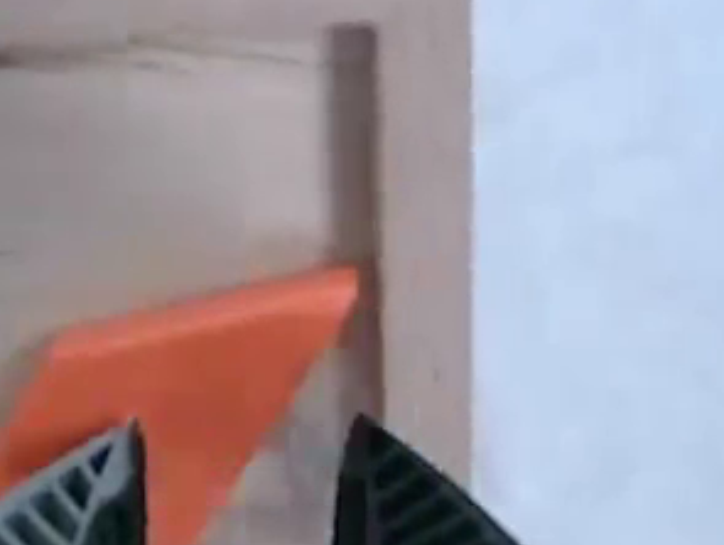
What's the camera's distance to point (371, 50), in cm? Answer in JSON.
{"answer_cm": 11.6}
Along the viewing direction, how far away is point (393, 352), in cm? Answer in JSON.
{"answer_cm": 12.7}
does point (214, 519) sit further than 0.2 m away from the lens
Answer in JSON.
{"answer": false}
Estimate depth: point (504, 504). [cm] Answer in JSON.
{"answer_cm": 13.6}
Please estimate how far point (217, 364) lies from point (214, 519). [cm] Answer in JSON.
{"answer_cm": 2.2}
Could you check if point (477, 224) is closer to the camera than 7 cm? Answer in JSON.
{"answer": false}
